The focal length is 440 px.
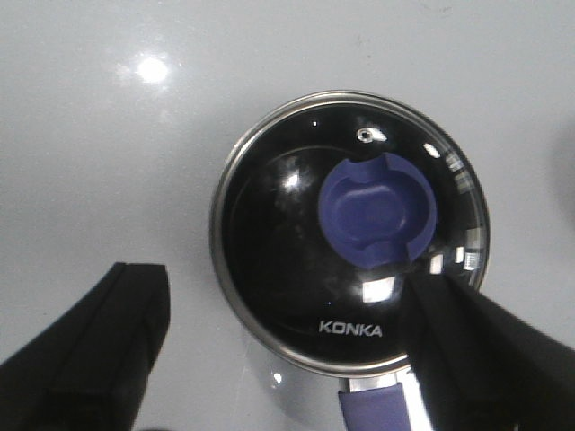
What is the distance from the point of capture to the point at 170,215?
0.34 metres

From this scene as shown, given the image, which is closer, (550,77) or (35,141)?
(35,141)

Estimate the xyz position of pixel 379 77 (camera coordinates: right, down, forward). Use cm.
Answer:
(8.0, -10.4, 38.9)

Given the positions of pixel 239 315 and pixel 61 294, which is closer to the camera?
pixel 239 315

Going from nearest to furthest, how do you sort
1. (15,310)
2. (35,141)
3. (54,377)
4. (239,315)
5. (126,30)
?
(54,377), (239,315), (15,310), (35,141), (126,30)

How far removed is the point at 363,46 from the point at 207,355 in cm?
28.9

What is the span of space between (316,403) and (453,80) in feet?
0.97

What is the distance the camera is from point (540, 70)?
41.1 centimetres

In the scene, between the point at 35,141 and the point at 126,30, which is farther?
the point at 126,30

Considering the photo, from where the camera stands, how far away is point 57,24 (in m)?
0.36

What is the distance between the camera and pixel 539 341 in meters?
0.08

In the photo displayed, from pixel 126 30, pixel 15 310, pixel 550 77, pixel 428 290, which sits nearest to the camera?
pixel 428 290

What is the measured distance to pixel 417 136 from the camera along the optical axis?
28.1 cm

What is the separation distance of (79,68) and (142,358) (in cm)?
33.6

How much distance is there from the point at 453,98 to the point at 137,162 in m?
0.28

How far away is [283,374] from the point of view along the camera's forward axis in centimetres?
33.1

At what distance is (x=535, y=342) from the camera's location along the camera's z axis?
0.247ft

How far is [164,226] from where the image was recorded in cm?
34.3

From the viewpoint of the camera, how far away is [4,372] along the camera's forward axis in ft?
0.23

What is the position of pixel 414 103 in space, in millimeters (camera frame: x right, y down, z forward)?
(111, -81, 388)

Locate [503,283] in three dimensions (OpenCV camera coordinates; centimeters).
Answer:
(17.7, 7.2, 36.6)

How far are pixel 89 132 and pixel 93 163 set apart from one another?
0.03 m

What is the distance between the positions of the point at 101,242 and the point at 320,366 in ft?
0.62
